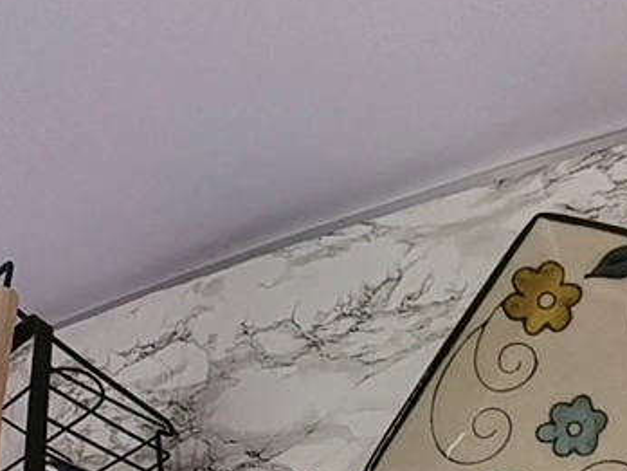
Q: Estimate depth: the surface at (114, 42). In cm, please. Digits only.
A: 43.4
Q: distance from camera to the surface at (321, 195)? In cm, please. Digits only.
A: 53.2
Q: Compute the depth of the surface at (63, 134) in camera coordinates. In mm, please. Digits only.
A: 508
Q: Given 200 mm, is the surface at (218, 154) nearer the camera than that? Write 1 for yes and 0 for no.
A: 0
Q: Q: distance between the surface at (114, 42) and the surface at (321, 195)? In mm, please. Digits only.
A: 215
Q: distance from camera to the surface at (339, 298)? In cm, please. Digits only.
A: 47.2
